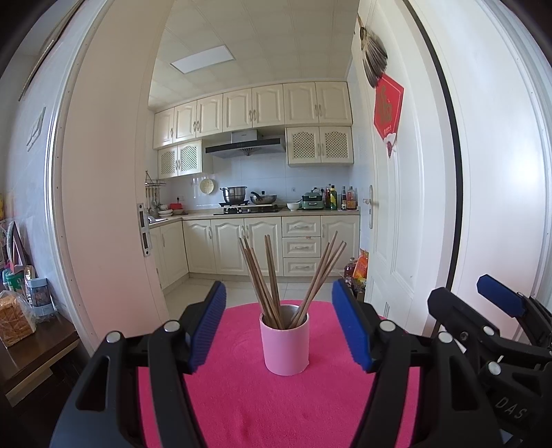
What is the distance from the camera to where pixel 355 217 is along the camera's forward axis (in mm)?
2052

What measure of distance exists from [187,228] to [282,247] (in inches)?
45.09

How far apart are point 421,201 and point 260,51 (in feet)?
6.030

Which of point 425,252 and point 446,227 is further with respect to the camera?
point 425,252

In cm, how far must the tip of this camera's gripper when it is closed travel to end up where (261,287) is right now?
22.5

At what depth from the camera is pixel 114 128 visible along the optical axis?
0.339 meters

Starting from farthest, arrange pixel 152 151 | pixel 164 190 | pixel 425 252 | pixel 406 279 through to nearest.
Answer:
pixel 164 190, pixel 152 151, pixel 406 279, pixel 425 252

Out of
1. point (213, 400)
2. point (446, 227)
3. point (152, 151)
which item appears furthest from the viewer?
point (152, 151)

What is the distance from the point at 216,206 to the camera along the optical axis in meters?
2.764

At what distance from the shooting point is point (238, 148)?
7.325ft

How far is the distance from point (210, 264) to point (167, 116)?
2.067 m

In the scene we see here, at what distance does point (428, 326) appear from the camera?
43.9cm

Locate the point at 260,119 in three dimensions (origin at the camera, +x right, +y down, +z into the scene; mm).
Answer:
(-190, -1239, 2149)

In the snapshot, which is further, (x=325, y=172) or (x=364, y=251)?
(x=325, y=172)

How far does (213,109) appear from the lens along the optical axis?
2.193 metres

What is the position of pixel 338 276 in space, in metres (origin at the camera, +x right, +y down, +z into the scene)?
(0.651, 0.487, 2.182)

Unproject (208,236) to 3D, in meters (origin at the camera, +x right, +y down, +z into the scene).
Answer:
(-0.794, 0.064, 2.352)

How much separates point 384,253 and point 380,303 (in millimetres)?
248

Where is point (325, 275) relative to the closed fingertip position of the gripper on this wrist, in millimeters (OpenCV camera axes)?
(76, 36, 196)

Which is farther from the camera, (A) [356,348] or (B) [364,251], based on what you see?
(B) [364,251]

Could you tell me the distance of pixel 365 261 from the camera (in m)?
1.708

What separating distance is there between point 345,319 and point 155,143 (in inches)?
123.34

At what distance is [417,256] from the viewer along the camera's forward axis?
21.77 inches

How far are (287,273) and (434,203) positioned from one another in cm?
195.3

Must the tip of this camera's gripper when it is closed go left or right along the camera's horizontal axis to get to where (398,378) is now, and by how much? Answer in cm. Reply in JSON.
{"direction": "right", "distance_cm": 3.8}

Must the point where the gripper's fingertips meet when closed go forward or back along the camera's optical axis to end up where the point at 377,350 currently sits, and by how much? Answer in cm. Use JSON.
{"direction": "back", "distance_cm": 6.7}

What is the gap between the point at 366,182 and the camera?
173.2cm
